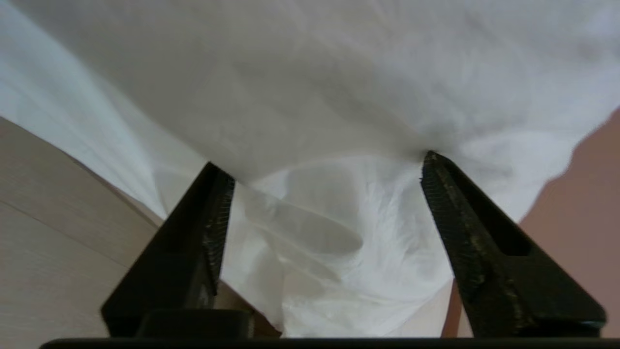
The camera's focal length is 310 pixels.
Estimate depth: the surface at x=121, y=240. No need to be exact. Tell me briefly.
Relative to the camera, the surface at x=121, y=240 sits at a depth of 72cm.
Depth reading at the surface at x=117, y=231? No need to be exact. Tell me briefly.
Seen from the camera, the surface at x=117, y=231 lies at a depth of 71cm.
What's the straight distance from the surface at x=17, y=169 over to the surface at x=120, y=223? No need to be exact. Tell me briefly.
The straight-line distance between the surface at x=17, y=169 and the surface at x=120, y=223 is 25cm.
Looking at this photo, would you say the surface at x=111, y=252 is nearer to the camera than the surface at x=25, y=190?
No.
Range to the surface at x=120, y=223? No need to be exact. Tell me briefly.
From the lens, the surface at x=120, y=223 is about 71cm away.
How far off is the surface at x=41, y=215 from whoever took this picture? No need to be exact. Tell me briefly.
The surface at x=41, y=215 sits 55cm from the camera.
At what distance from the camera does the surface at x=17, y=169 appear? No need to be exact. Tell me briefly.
Measured from the camera, the surface at x=17, y=169 is 49cm away.
